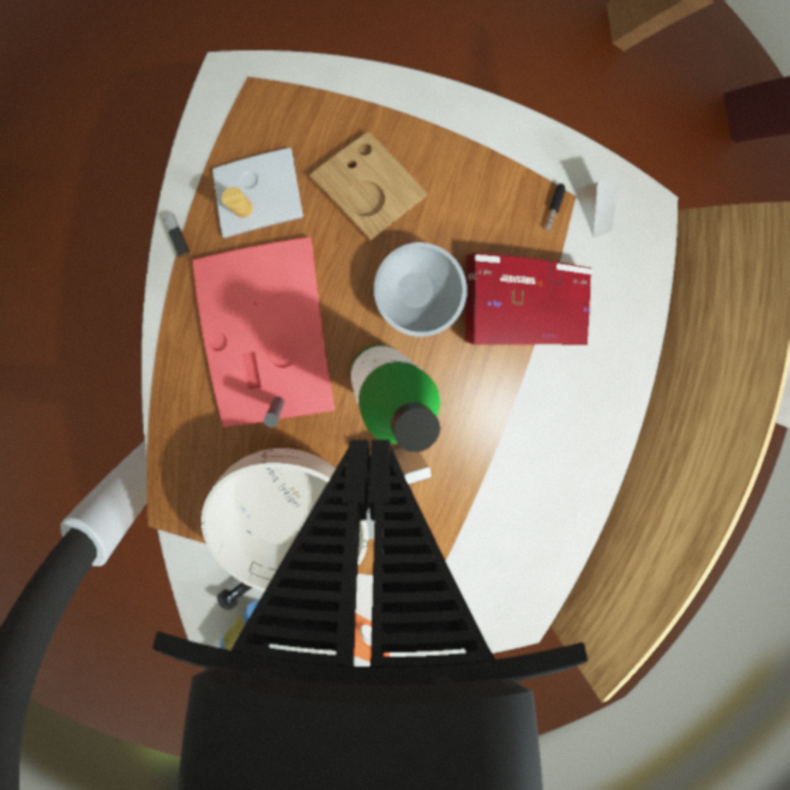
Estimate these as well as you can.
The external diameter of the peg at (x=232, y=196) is 2.0cm.
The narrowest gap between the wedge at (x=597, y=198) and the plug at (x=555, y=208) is 2.2cm.
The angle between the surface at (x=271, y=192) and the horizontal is 0°.
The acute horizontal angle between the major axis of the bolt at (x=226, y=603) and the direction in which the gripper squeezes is 39°.
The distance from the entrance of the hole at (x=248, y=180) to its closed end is 0.4cm.
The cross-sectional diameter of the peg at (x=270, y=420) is 1.4cm.
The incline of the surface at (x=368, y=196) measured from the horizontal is 0°.
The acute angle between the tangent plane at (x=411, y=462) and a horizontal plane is 90°.
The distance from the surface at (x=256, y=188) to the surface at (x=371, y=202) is 12.1cm.
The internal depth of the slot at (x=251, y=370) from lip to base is 0.8cm.
